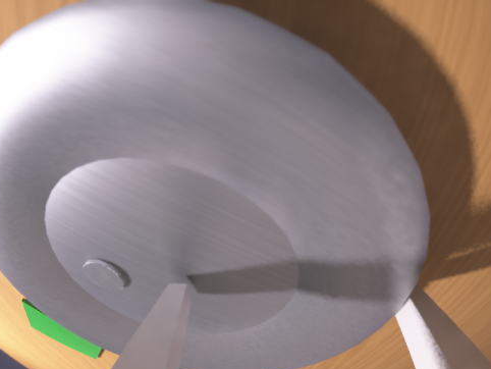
the coin at 104,274 left-right relation to gripper: Left.
the plate at 198,182 horizontal side vs hand: Left.
end effector to the tile at 58,331 axial: 2.7 cm.
the coin at 104,274 depth (from camera): 9.3 cm.
wrist cam up-down from the tool axis to the tile at 58,331: 9.8 cm down.
left or right from the fingertips to the tile at 58,331: Left.
